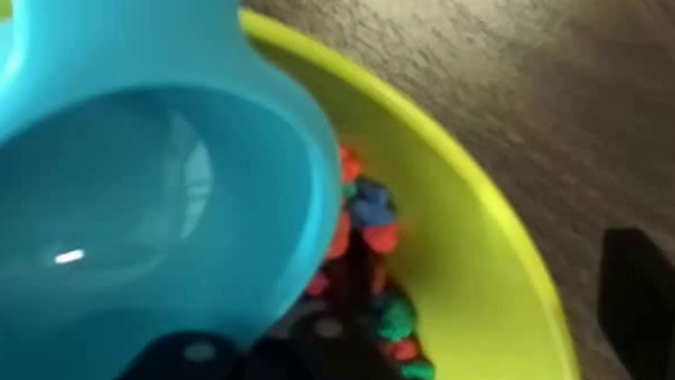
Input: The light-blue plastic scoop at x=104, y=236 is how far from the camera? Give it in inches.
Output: Approximately 5.9 inches.
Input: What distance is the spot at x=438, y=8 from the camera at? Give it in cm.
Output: Approximately 19.7 centimeters.
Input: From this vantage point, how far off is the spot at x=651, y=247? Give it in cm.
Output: Approximately 15.5 centimeters.
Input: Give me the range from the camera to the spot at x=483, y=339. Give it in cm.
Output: Approximately 18.5 centimeters.
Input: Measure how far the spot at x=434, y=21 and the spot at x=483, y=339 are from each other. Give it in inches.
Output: Approximately 2.9 inches.
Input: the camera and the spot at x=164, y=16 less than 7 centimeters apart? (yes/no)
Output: No.
